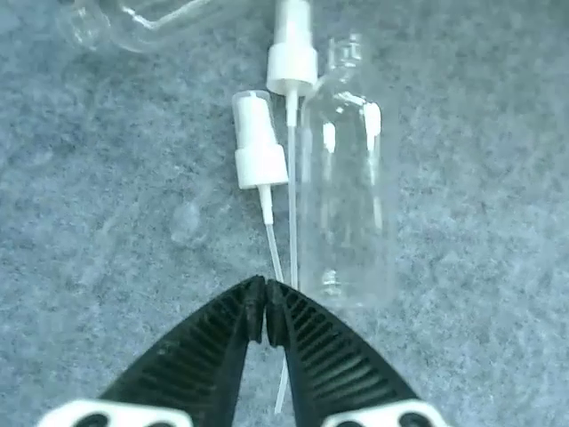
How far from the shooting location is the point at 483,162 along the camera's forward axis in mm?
201

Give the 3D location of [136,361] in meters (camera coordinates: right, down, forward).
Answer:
(-0.035, 0.033, 0.089)

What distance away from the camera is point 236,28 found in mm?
192

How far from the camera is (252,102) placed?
17.8 cm

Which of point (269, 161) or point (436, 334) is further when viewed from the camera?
point (436, 334)

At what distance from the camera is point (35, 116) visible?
0.609 feet

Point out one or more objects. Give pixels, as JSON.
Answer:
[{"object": "open clear bottle", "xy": [347, 196]}]

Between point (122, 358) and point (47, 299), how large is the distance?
0.145ft

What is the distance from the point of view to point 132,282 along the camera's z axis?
0.626 feet

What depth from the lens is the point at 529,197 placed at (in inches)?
8.00

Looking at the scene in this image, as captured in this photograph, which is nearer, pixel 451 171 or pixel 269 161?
pixel 269 161

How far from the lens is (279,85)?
0.590ft

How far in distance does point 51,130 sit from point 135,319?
97mm

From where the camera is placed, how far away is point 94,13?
18.7cm

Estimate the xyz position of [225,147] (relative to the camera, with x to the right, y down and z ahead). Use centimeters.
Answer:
(-3.3, -3.2, 19.2)

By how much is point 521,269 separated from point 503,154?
5.9 cm

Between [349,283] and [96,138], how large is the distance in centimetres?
13.9

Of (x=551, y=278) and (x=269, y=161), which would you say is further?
(x=551, y=278)
